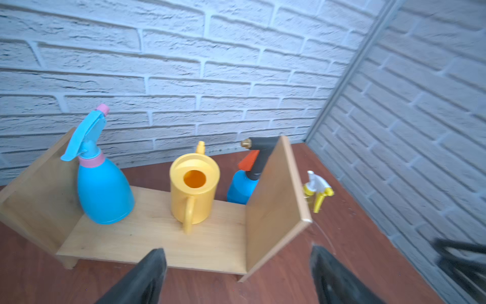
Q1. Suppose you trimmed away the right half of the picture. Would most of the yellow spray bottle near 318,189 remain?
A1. no

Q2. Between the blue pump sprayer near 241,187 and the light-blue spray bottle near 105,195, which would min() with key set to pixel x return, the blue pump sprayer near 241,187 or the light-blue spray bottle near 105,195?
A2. the light-blue spray bottle

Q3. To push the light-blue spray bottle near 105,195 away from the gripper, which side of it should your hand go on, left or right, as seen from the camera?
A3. right

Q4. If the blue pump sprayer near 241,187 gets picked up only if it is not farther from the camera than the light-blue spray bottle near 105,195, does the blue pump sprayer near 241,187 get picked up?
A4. no

